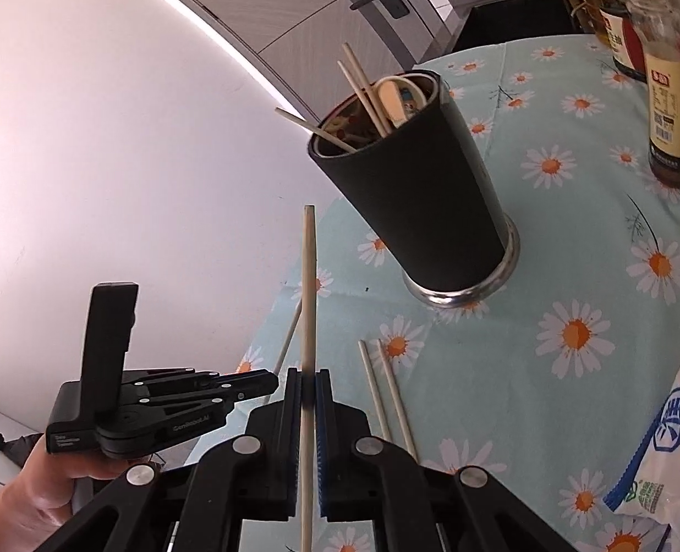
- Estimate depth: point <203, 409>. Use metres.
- Roughly 0.183 metres from the viewpoint.
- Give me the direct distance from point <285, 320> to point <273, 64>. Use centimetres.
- Approximately 145.0 centimetres.
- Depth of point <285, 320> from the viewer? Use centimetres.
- I'd estimate 40.1 centimetres.
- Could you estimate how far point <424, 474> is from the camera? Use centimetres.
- Approximately 6.9 centimetres.
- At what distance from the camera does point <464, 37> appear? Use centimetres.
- Somewhere near 60.6 centimetres.
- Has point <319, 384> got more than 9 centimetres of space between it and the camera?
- yes
